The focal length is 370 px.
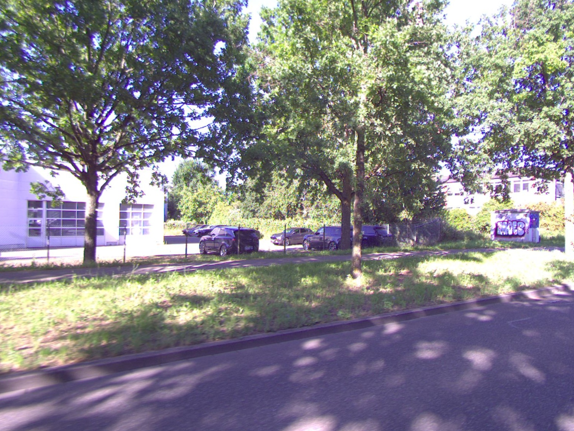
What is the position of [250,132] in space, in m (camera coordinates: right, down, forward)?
(-1.57, -3.40, 15.93)

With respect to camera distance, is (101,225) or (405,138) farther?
(101,225)

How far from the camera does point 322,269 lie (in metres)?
10.1

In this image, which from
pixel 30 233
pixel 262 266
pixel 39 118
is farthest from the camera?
pixel 30 233

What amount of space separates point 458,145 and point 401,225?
15.1 meters

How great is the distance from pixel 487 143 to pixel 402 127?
739 centimetres

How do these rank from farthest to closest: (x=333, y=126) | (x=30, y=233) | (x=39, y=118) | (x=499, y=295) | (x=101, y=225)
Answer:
(x=101, y=225) > (x=30, y=233) > (x=39, y=118) > (x=333, y=126) > (x=499, y=295)

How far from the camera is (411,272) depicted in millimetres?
10329

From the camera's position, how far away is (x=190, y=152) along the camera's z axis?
14.4 metres

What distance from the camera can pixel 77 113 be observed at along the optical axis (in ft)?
38.1

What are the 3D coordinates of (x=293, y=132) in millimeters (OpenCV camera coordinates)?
(145, -1777, 8329)

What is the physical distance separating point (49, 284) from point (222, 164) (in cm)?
795

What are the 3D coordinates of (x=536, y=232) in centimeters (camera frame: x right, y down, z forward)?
(2159, 138, 3299)

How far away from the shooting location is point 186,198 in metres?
61.2

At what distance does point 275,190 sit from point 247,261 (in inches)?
1386

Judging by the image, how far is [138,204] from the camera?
1504 inches

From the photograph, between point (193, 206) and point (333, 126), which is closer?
point (333, 126)

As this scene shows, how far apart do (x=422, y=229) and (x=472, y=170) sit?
14610 mm

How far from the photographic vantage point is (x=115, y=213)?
3102 cm

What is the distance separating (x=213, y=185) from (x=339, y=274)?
186 feet

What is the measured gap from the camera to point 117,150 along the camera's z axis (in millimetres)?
15184

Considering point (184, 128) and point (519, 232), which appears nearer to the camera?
point (184, 128)

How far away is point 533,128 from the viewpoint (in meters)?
13.1
